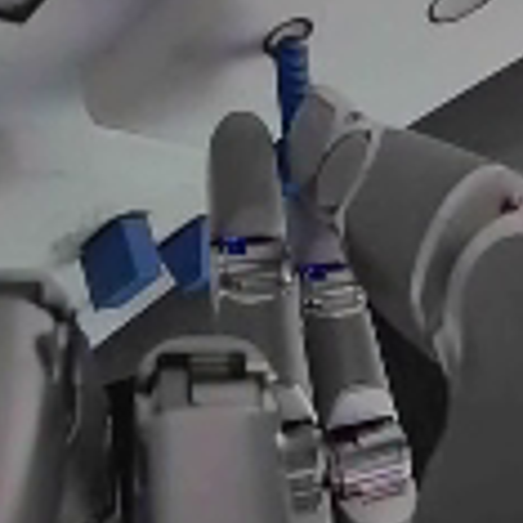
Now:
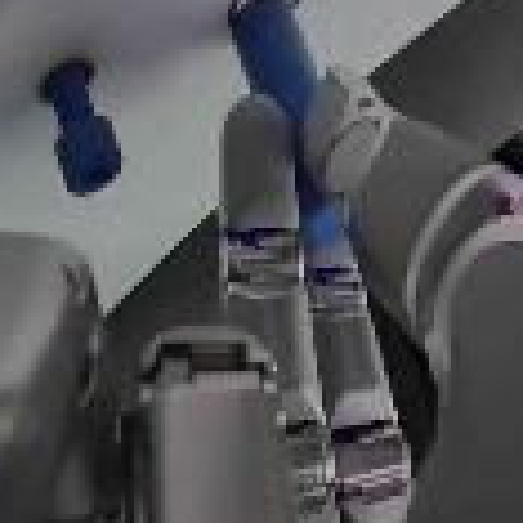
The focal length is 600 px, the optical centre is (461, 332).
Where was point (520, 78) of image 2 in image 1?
out of view
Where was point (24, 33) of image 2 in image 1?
out of view
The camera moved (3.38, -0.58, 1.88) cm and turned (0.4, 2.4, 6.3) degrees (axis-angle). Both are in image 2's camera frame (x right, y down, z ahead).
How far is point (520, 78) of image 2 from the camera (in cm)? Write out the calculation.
In image 1: out of view, so can't triangulate
Depth by eye: about 41.7 cm
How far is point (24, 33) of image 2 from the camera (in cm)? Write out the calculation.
In image 1: out of view, so can't triangulate
Depth by eye: about 8.7 cm
